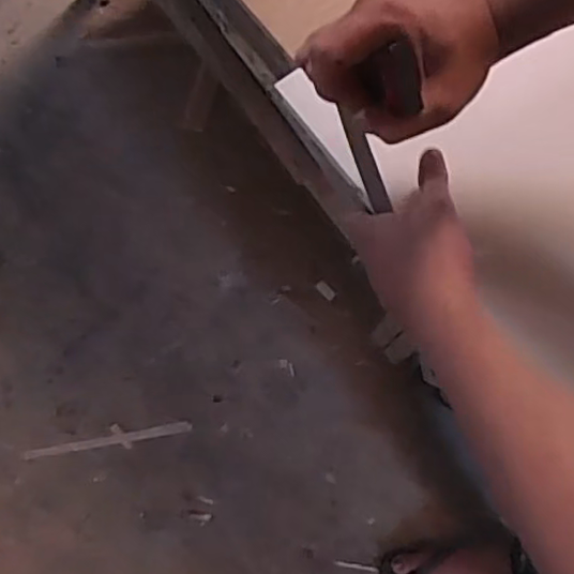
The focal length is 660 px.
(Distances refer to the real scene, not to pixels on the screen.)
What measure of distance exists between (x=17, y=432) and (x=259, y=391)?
500 millimetres

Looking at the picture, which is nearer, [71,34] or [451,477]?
[451,477]

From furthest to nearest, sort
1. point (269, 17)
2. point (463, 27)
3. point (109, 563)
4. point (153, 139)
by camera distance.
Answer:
point (153, 139) > point (109, 563) > point (269, 17) > point (463, 27)

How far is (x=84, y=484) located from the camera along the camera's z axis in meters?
1.31

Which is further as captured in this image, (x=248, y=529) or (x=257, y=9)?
(x=248, y=529)

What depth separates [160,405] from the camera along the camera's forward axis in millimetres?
1345

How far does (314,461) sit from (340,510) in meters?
0.11

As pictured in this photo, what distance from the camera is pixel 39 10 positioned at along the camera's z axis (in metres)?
1.51

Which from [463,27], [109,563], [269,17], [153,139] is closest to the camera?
[463,27]

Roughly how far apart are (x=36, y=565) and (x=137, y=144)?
34.93 inches

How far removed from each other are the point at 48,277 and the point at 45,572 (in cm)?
58.4

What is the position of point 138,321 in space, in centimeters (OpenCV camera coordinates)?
(-31.2, 7.3, 137.6)

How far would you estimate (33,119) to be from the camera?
57.27 inches

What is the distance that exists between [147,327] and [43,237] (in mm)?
300

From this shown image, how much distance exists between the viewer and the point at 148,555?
1276mm

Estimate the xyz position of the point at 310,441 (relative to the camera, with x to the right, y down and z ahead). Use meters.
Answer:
(0.047, 0.318, 1.346)

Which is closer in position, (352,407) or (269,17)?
(269,17)

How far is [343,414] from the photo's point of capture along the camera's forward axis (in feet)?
4.46

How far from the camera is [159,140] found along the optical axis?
1441mm

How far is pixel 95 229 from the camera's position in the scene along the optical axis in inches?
55.35

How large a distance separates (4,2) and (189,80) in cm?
49.3

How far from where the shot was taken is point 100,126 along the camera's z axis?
1.46 metres

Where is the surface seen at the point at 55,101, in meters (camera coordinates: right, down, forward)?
(-0.522, -0.418, 1.466)
